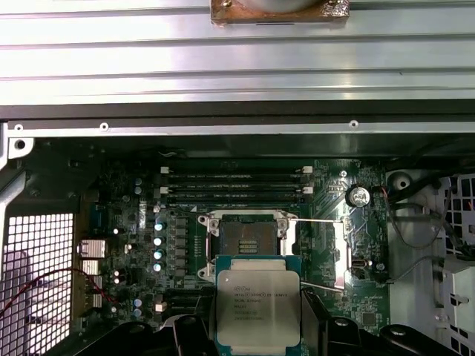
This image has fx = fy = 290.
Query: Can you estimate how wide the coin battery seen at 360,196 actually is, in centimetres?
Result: About 2.5 centimetres.
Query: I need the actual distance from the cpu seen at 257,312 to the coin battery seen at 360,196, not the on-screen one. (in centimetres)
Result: About 19.6 centimetres.
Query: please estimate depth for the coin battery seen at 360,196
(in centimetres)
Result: About 29.6 centimetres.
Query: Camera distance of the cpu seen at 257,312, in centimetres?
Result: About 14.5 centimetres.
